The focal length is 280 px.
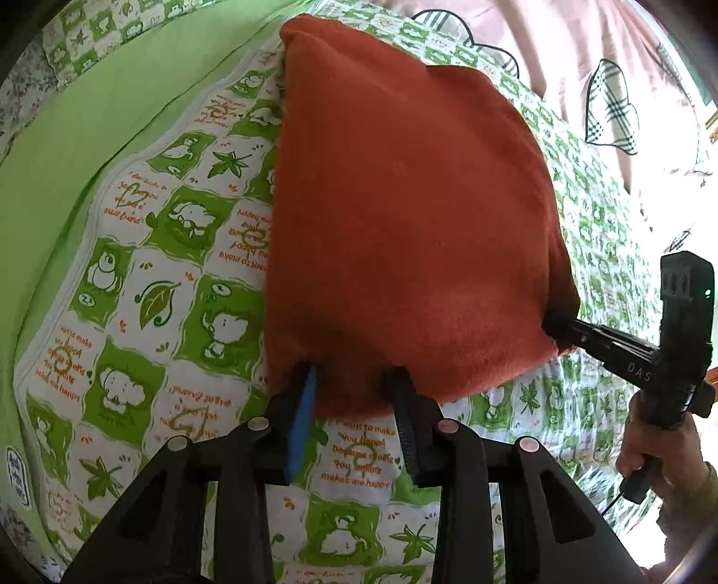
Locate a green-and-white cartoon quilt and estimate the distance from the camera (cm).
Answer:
(180, 279), 11.8 cm

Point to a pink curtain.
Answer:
(561, 45)

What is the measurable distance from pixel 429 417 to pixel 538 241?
0.17 meters

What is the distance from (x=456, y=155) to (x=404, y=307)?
11.9 centimetres

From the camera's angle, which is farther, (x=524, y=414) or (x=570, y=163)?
(x=570, y=163)

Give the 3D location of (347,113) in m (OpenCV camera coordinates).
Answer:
(-0.005, -0.112, 0.138)

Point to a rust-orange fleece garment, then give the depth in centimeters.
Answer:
(404, 216), 14.0 centimeters

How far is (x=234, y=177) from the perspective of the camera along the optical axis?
5.60 inches

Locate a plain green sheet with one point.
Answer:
[90,135]

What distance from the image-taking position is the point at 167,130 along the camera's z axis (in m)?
0.13

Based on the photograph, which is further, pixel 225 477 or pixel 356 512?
pixel 356 512

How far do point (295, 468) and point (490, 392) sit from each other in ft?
0.45

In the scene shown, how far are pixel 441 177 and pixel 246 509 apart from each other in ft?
0.60

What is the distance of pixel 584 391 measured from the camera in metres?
0.20

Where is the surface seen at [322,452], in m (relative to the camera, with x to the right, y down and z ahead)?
(-0.015, 0.069, 0.115)

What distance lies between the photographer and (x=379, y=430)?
0.13 meters

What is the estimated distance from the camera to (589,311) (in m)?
0.24

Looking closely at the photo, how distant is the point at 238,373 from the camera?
11.6cm

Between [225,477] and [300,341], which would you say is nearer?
[225,477]

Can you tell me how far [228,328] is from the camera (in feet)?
0.40

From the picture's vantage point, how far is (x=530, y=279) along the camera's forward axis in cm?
17.3
